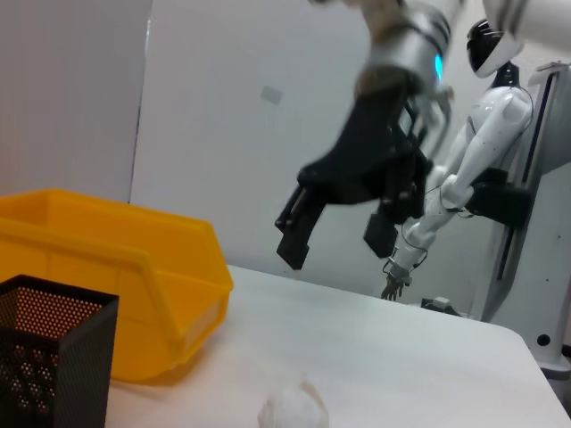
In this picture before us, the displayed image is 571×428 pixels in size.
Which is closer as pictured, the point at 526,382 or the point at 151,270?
the point at 151,270

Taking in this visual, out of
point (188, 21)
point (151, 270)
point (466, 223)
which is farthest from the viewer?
point (466, 223)

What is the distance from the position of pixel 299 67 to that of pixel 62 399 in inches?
24.19

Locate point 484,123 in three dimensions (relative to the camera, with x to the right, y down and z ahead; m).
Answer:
(0.747, -0.336, 1.992)

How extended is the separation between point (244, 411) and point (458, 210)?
162.8 cm

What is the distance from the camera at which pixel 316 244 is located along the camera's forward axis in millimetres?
848

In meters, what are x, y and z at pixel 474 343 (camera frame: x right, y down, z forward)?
(0.242, 0.160, 0.682)

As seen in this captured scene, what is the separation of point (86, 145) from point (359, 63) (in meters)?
0.398

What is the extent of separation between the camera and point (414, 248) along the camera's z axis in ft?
6.631

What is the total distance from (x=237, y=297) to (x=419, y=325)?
240mm

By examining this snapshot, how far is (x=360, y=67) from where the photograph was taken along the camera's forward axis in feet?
2.609

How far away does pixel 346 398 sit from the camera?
50.1 cm

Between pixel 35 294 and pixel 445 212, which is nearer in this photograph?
pixel 35 294

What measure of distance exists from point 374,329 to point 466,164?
1.421 m

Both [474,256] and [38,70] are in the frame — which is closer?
[38,70]

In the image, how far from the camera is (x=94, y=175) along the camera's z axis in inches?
29.36

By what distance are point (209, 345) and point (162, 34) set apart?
0.495m

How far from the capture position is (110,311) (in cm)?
34.5

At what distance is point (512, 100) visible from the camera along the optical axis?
1952 millimetres

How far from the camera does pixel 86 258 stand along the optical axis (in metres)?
0.438

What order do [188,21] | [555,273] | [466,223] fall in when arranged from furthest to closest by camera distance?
1. [466,223]
2. [555,273]
3. [188,21]

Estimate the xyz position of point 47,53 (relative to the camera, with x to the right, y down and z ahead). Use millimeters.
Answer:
(-253, -177, 599)

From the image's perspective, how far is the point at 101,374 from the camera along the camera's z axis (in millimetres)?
353
